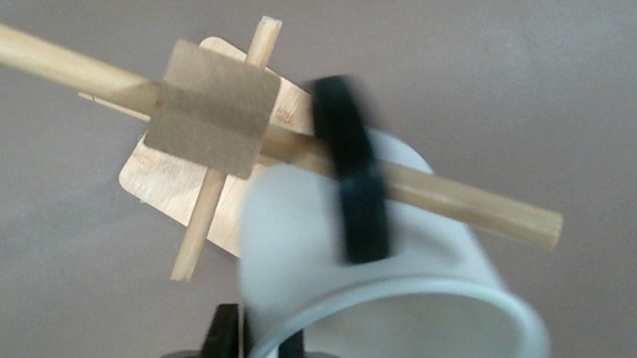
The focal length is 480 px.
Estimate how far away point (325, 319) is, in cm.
21.1
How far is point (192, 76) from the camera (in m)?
0.104
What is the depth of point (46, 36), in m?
0.431
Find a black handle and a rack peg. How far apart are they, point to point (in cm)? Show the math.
Black handle: pixel (353, 171), depth ~ 11.6 cm
Rack peg: pixel (469, 201), depth ~ 11.9 cm
Gap in the image plane ~ 3.0 cm
Depth gap = 11.9 - 11.6 = 0.3 cm
Distance = sqrt(gap in the image plane**2 + depth gap**2) = sqrt(3.0**2 + 0.3**2) = 3.0 cm
